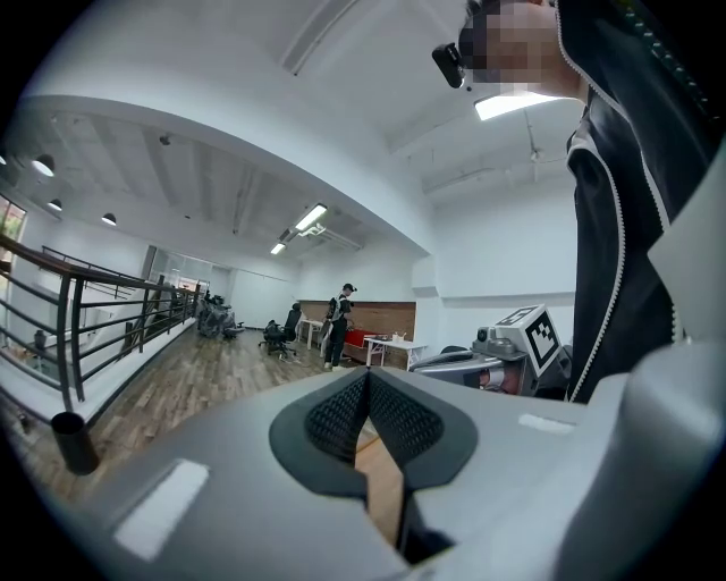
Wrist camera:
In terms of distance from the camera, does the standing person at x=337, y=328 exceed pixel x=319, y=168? Yes
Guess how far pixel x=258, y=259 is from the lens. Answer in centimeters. 534.6 cm, roughly.
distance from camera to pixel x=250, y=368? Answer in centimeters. Around 223.2 cm.
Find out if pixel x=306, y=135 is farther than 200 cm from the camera No
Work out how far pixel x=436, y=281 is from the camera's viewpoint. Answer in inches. It's about 94.1 in away.
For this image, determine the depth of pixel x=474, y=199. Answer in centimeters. That's 223.8 cm.
